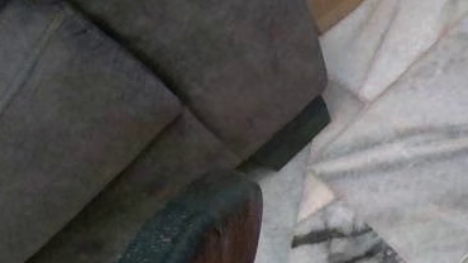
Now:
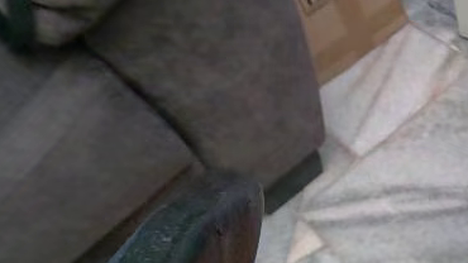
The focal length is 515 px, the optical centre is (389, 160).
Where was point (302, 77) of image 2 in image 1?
[294, 10]
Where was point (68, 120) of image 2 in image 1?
[28, 63]
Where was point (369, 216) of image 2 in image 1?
[383, 163]
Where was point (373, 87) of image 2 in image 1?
[380, 28]
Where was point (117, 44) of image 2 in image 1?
out of view
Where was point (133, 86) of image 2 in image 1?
[100, 24]
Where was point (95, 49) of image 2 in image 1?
out of view
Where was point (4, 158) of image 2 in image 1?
out of view
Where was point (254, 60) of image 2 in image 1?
out of view
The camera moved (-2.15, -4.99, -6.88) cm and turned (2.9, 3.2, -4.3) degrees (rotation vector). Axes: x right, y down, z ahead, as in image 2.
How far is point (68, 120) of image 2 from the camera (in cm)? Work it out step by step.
In image 1: (28, 63)
Lens distortion: small
Without the rotation = (28, 63) rotated by (-2.9, -3.2, 4.3) degrees = (-5, 58)
Shift in x = -5 - 68 = -73 px
Pixels from centre = -5 - 389 = -394 px
Depth = (focal length · move right - pixels from centre · move ahead) / shift = (515 · (-2.15) - (-394) · (-6.88)) / (-73) = (-1107.25 - 2710.72) / (-73) = -3817.97 / (-73) = 52.3 cm
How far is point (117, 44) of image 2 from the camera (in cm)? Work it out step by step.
In image 1: out of view, so can't triangulate
Depth by eye ≈ 52.8 cm
